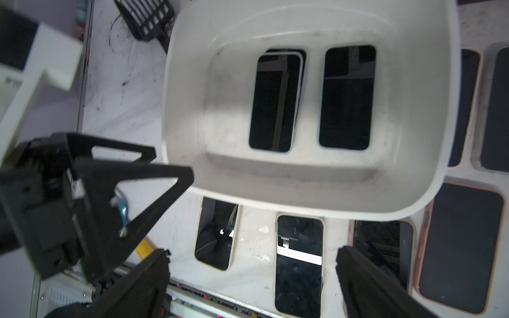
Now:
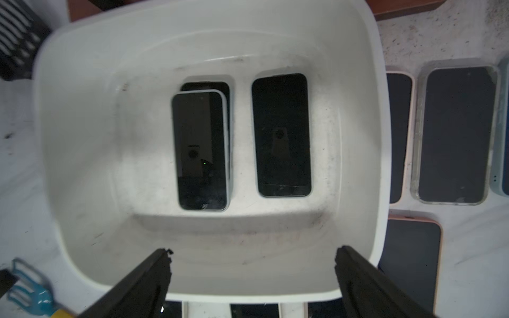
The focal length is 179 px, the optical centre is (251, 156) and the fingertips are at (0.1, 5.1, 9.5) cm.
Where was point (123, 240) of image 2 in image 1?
[197, 167]
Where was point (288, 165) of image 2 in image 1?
[349, 124]
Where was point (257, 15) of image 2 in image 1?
out of view
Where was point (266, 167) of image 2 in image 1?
[328, 123]
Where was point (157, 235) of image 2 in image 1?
[222, 172]
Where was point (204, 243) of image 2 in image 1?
[263, 181]
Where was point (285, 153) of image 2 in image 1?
[348, 113]
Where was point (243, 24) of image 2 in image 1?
out of view
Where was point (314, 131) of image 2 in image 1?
[377, 96]
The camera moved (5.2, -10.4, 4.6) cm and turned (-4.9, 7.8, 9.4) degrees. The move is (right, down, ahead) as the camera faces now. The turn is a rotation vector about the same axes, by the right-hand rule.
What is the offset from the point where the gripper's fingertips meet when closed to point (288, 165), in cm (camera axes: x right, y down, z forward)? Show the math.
Same point in image 1: (349, 124)
Lens distortion: small
Without the rotation = (349, 124) rotated by (4.9, -7.8, -9.4) degrees = (314, 97)
Shift in y = 97 − 165 = -68 px
Pixels from centre = 97 − 156 = -59 px
Depth = (focal length × move down − pixels from centre × move ahead) ÷ shift = (179 × (-10.4) − (-59) × 4.6) ÷ (-68) = (-1861.6 − (-271.4)) ÷ (-68) = -1590.2 ÷ (-68) = 23.4 cm
Right of the camera ≈ 4.9 cm
Down from the camera ≈ 1.0 cm
From the fingertips = (right, down, depth) − fingertips = (4.9, 1.0, 23.4) − (0.1, 5.1, 9.5) = (4.8, -4.1, 13.9) cm
Between the fingers? no
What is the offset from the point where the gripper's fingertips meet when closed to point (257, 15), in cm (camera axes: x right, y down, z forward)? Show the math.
Same point in image 1: out of view, so can't triangulate
Depth ≈ 18.9 cm
Right of the camera ≈ 0.7 cm
Down from the camera ≈ -14.0 cm
From the fingertips = (right, down, depth) − fingertips = (0.7, -14.0, 18.9) − (0.1, 5.1, 9.5) = (0.6, -19.1, 9.4) cm
Between the fingers? no
